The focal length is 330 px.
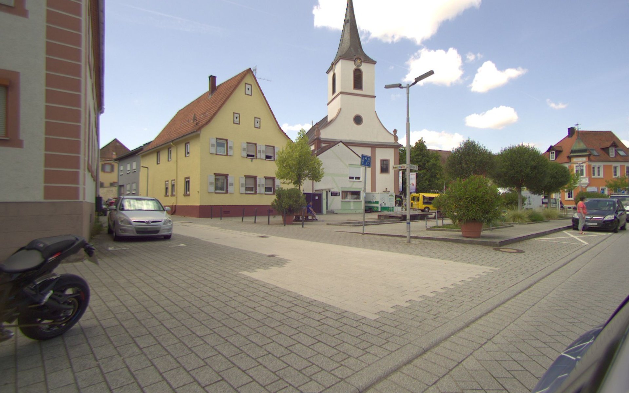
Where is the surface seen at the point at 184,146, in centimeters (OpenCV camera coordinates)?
(-1086, -380, 2805)

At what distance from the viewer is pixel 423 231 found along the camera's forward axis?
13.0 meters

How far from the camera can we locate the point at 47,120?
6.80 m

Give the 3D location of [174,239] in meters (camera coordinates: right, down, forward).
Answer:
(-4.68, 1.55, 11.22)

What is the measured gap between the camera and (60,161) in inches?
272

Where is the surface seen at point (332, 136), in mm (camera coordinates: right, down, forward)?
(3726, -9420, 56195)

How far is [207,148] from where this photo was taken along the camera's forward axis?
26130mm

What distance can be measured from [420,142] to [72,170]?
189 ft

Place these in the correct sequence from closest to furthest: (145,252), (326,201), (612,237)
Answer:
(145,252) → (612,237) → (326,201)

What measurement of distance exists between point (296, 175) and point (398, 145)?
42236 mm

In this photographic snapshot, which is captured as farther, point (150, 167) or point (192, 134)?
point (150, 167)

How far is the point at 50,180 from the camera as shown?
6792 mm

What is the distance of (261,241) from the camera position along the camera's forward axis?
11.0 metres

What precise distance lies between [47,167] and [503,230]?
14827mm

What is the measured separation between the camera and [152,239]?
11056mm

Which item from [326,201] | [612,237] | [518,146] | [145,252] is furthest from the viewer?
[326,201]

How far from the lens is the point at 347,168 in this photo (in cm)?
3839

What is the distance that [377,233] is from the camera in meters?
13.1

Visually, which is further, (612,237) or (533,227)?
(533,227)

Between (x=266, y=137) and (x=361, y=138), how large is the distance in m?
31.2

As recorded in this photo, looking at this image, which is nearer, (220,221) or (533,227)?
(533,227)

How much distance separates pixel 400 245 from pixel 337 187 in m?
27.8

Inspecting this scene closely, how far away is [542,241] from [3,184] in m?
14.7
